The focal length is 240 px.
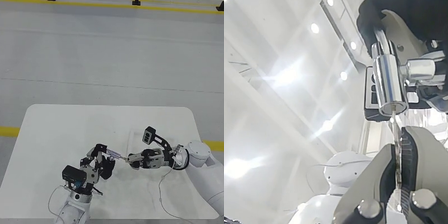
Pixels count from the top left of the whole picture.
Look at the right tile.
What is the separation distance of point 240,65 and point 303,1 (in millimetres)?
2012

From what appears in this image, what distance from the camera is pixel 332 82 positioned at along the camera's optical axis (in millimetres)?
5166

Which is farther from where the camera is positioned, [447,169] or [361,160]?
[361,160]

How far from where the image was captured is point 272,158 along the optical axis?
3.919 meters

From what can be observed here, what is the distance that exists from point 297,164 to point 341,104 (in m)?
1.733

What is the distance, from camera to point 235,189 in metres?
3.429

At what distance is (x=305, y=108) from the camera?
4.671 meters

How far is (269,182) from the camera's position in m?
3.801

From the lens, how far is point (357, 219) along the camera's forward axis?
3.12 inches

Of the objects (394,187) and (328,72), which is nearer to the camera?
(394,187)

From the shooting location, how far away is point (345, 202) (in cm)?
9.3

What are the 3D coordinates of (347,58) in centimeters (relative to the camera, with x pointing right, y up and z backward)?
(31.8, 122.9, -561.3)

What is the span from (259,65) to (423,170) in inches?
171.24

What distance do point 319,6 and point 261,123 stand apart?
9.368 feet

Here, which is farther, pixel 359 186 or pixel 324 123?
pixel 324 123

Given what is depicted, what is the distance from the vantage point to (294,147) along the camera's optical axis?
4213mm

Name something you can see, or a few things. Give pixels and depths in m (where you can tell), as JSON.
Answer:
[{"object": "small key", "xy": [395, 121]}, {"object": "chrome lock", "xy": [389, 84], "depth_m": 0.126}]

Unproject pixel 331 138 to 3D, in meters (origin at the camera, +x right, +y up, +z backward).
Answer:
(-0.054, -0.541, -4.921)
